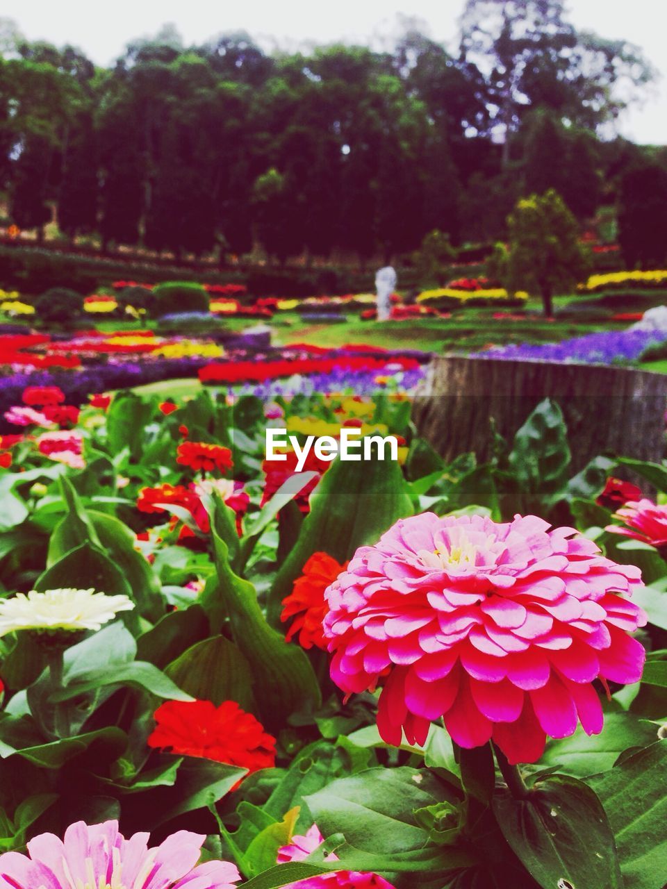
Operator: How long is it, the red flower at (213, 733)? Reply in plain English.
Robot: Maybe 0.055 metres.
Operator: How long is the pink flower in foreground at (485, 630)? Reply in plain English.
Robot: Looks like 0.102 metres.
